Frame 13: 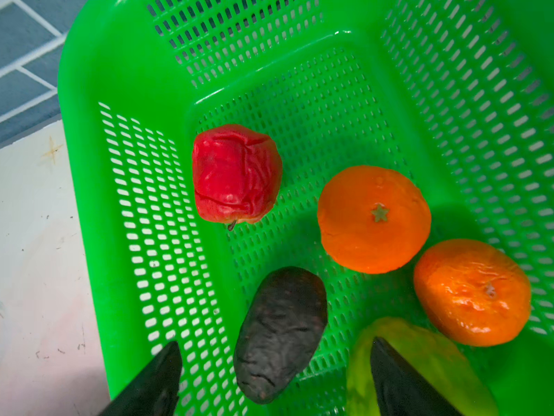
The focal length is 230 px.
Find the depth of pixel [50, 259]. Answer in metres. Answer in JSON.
{"value_m": 0.254}
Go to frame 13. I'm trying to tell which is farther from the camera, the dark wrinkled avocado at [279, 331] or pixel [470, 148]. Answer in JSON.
{"value": "pixel [470, 148]"}
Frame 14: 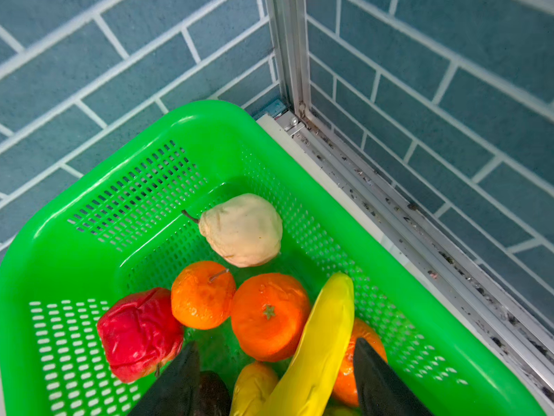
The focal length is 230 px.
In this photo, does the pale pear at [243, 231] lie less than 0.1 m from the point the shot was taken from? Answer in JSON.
{"value": false}
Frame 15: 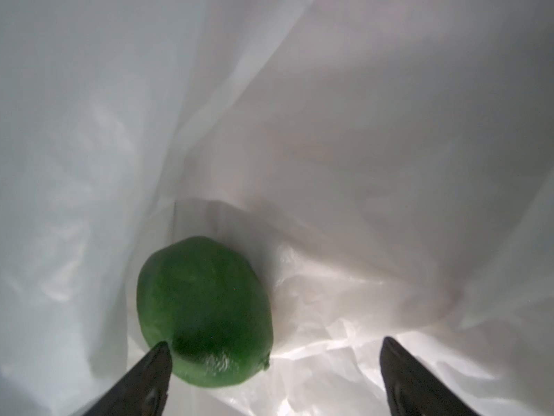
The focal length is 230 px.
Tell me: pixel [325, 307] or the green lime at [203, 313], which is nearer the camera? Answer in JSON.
{"value": "green lime at [203, 313]"}
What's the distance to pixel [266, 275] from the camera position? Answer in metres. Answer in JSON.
{"value_m": 0.141}
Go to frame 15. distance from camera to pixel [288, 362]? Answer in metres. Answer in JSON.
{"value_m": 0.148}
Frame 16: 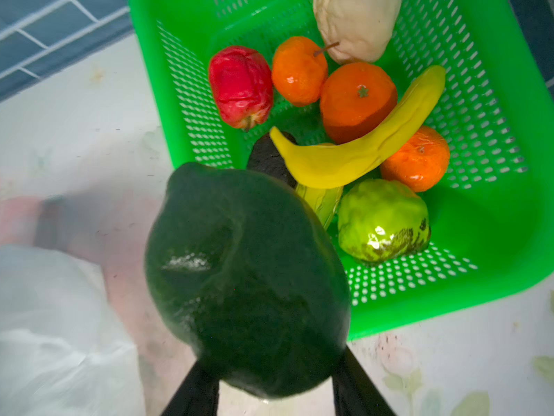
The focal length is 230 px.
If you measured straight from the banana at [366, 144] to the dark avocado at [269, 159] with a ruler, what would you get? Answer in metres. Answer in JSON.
{"value_m": 0.086}
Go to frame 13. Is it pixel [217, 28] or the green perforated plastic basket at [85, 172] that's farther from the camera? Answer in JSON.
{"value": "pixel [217, 28]"}
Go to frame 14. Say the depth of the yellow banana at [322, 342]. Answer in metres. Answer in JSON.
{"value_m": 0.143}
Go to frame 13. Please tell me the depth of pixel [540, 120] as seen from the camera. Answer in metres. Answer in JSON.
{"value_m": 0.124}
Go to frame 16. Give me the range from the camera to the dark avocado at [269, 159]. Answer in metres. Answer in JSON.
{"value_m": 0.223}
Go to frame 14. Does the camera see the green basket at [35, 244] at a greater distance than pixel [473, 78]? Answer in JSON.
{"value": true}
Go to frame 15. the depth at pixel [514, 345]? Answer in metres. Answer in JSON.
{"value_m": 0.099}
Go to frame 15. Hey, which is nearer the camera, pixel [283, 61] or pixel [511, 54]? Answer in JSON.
{"value": "pixel [511, 54]"}
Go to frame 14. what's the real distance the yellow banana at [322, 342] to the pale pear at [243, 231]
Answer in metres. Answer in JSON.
{"value_m": 0.105}
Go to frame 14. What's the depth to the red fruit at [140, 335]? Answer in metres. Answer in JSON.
{"value_m": 0.190}
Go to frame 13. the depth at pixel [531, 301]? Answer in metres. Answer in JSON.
{"value_m": 0.153}
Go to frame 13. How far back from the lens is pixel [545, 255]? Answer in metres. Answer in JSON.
{"value_m": 0.138}
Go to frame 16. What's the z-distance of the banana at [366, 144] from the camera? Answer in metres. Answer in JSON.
{"value_m": 0.183}
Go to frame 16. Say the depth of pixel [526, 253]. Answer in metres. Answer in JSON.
{"value_m": 0.160}
